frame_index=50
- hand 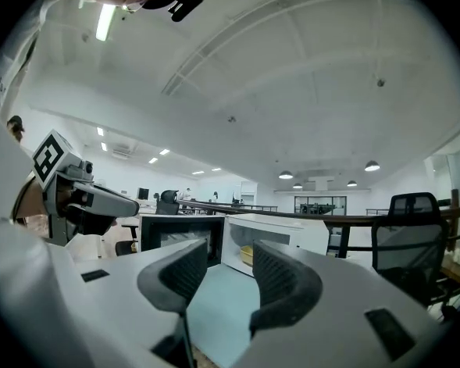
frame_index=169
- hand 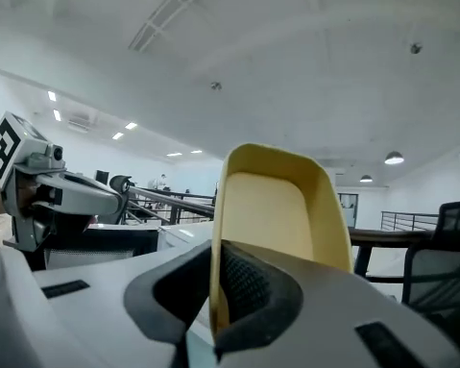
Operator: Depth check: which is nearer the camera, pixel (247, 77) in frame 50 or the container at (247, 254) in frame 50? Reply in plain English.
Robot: It looks like the container at (247, 254) in frame 50 is nearer.
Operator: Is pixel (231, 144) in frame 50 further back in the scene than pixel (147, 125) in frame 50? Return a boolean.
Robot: True
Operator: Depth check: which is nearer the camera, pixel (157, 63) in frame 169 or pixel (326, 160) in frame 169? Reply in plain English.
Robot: Pixel (157, 63) in frame 169 is closer.
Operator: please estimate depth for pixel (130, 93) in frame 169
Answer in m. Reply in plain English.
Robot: 1.83 meters.
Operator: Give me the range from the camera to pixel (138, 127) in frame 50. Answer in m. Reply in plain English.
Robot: Close to 1.86 meters.
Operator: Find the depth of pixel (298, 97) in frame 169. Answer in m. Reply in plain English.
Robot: Maybe 2.83 meters.
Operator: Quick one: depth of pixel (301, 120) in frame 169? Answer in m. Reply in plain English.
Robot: Depth: 3.57 meters.
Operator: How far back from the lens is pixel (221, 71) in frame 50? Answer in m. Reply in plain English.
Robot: Around 1.81 meters.
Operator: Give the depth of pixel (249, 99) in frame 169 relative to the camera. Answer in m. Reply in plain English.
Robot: Approximately 3.10 meters.
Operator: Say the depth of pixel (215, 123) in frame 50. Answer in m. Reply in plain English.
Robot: Roughly 3.11 meters from the viewpoint.
